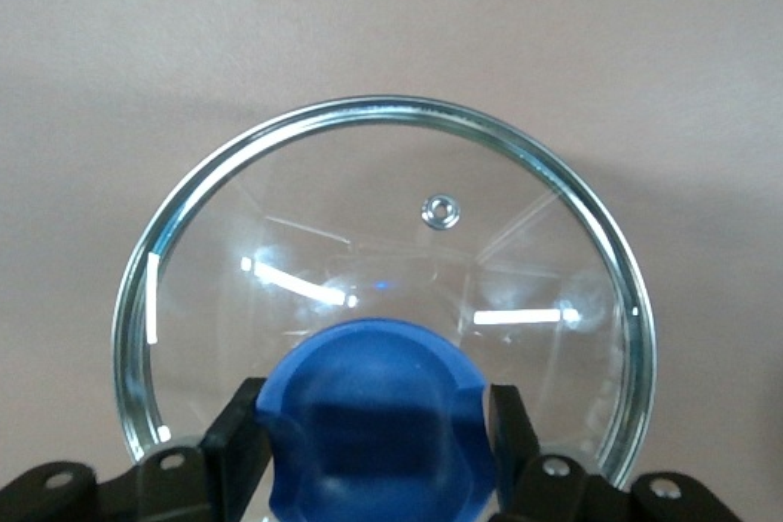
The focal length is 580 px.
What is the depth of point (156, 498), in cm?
9.9
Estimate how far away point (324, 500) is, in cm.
13.5
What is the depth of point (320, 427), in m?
0.136
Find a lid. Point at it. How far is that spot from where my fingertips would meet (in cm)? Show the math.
Where the fingertips would meet: pixel (380, 431), depth ≈ 16.4 cm
Lid: pixel (387, 210), depth ≈ 32.3 cm
Forward = object depth − fingertip depth = 32.3 − 16.4 = 15.9 cm
Right of the fingertips ≈ -0.6 cm
Down from the fingertips ≈ -6.4 cm
Distance = √(forward² + right² + down²) = √(15.9² + (-0.6)² + (-6.4)²) = 17.2 cm
